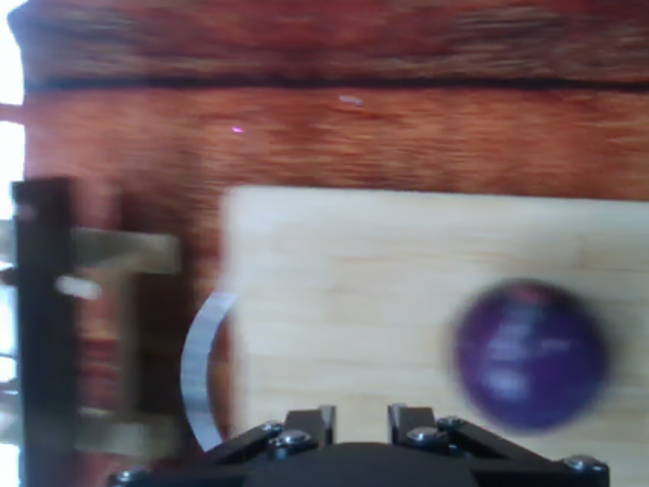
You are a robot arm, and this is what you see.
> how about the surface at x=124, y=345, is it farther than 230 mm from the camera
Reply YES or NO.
YES
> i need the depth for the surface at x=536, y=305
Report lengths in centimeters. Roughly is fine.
approx. 33 cm
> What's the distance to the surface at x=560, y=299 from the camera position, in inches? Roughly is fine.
approx. 13 in
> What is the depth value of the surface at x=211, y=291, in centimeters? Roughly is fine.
approx. 43 cm
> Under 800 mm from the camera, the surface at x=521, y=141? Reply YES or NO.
YES
